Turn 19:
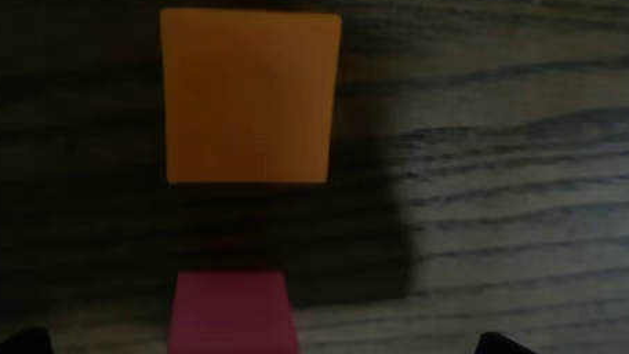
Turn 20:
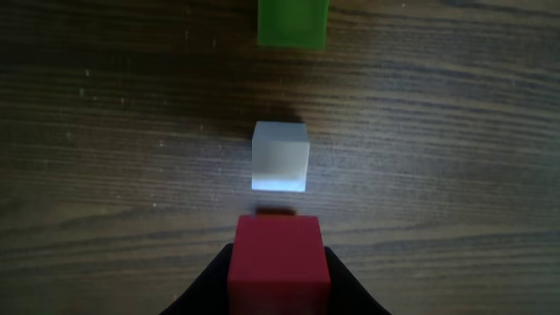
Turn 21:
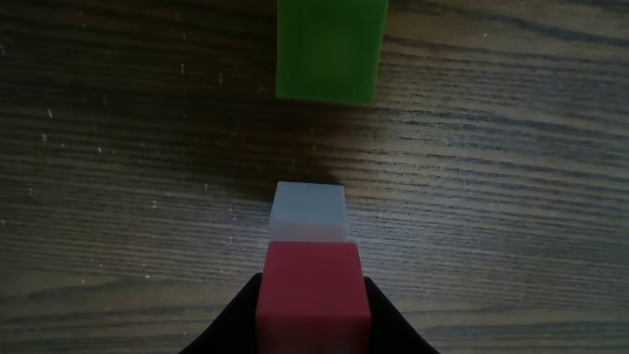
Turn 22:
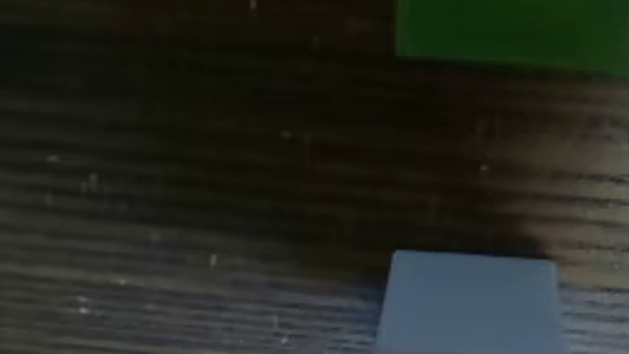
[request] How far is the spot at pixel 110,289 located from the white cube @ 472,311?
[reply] Best guess: 6.2 centimetres.
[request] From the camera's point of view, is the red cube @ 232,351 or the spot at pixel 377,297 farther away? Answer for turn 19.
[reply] I think the spot at pixel 377,297.
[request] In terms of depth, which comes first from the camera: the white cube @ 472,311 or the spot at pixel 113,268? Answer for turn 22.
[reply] Pretty sure it's the white cube @ 472,311.
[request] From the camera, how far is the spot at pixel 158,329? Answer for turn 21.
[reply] 16.6 centimetres, roughly.
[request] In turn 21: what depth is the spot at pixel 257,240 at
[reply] It's 13.8 centimetres away.
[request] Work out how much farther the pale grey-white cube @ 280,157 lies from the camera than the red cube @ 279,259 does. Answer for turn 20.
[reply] The gap is 4.7 centimetres.
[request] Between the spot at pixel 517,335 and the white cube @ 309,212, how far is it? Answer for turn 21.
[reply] It comes to 14.0 centimetres.
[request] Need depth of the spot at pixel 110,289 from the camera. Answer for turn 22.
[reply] That's 13.7 centimetres.
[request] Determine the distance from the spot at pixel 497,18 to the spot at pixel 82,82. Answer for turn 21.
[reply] Straight line: 13.8 centimetres.
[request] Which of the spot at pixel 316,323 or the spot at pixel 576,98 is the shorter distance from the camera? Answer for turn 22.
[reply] The closer one is the spot at pixel 576,98.
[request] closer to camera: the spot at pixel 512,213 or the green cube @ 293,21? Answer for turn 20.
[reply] The green cube @ 293,21 is nearer the lens.
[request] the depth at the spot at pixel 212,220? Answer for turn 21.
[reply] Maybe 13.4 centimetres.
